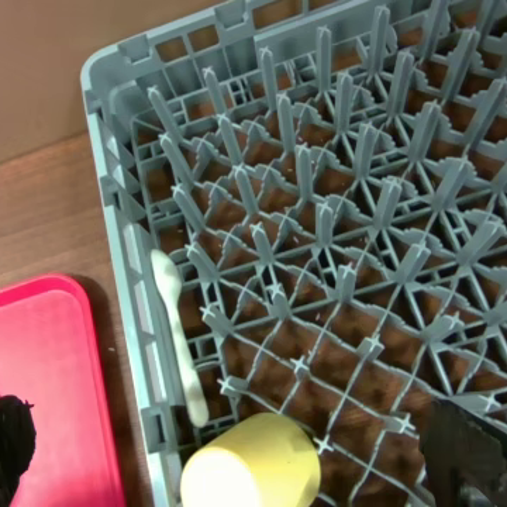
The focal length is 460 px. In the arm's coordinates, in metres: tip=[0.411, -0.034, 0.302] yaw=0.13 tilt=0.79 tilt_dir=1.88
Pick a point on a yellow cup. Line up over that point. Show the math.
Yellow cup: at (249, 462)
Going straight down, the gripper lands at: (287, 419)
Error right in the image ≈ -0.021 m
Error up in the image ≈ -0.025 m
Image right, in the arm's axes = (cos(yaw), sin(yaw)) = (cos(0.13), sin(0.13)) = (0.992, 0.130)
Image up, in the arm's axes = (-sin(yaw), cos(yaw)) = (-0.130, 0.992)
Move = error right × image right + error up × image up = -0.021 × (0.992, 0.130) + (-0.025) × (-0.130, 0.992) = (-0.018, -0.028) m
New position = tip + move = (0.411, -0.034) + (-0.018, -0.028) = (0.393, -0.062) m
Length of the move = √((-0.018)² + (-0.028)²) = 0.033 m
Already lined up (within 0.02 m)? 0.033 ≥ 0.02, so no
